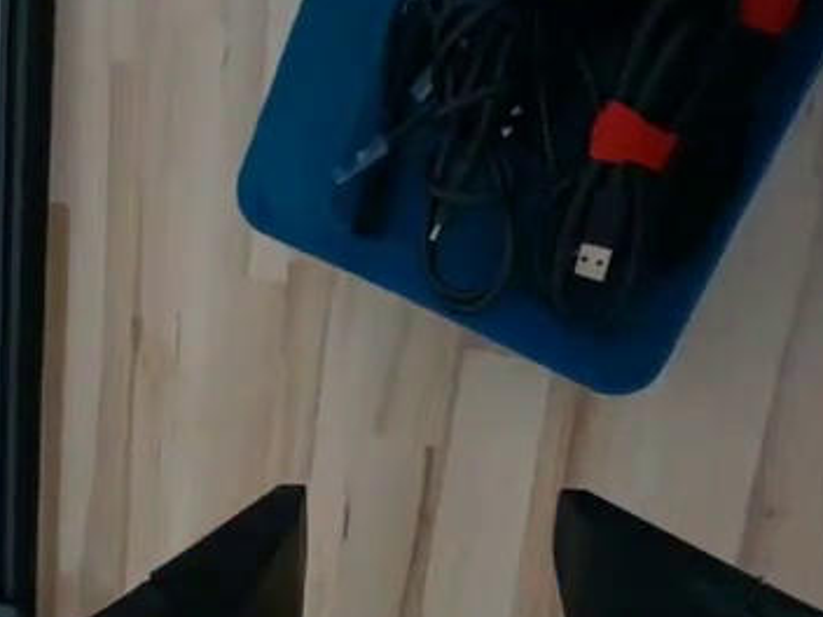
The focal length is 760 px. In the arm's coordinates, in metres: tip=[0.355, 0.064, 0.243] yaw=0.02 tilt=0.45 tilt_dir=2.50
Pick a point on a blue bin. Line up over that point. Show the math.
Blue bin: at (314, 127)
Where the gripper would land: (599, 401)
Offset right in the image ~ -0.118 m
Offset up in the image ~ 0.120 m
Image right, in the arm's axes = (cos(yaw), sin(yaw)) = (cos(0.02), sin(0.02)) = (1.000, 0.020)
Image up, in the arm's axes = (-sin(yaw), cos(yaw)) = (-0.020, 1.000)
Move = offset right * image right + offset up * image up = -0.118 * (1.000, 0.020) + 0.120 * (-0.020, 1.000) = (-0.120, 0.118) m
New position = tip + move = (0.355, 0.064) + (-0.120, 0.118) = (0.235, 0.182) m
Length of the move = sqrt((-0.120)**2 + 0.118**2) = 0.168 m
Lined up before the move (within 0.02 m)? 0.168 >= 0.02, so no
